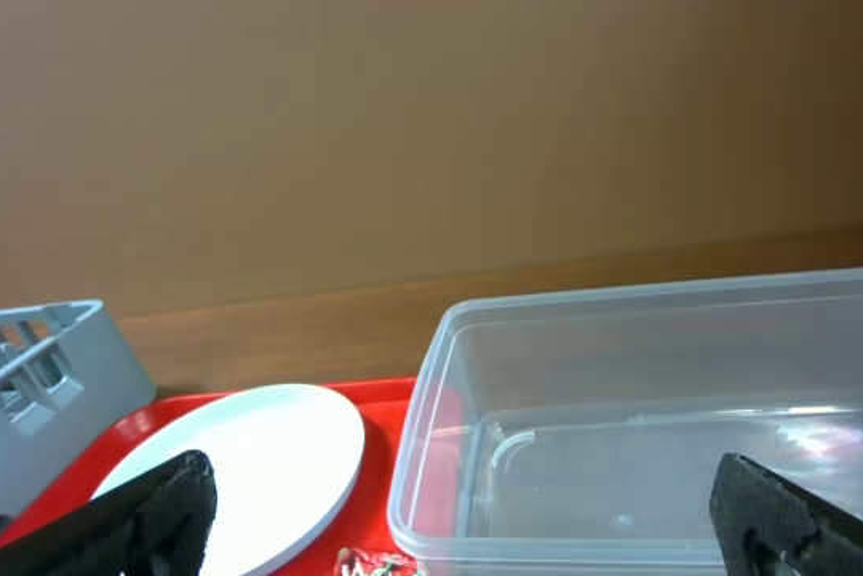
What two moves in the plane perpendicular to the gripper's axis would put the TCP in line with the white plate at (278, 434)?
left: 14.3 centimeters and down: 19.6 centimeters
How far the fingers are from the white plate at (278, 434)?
34.1 centimeters
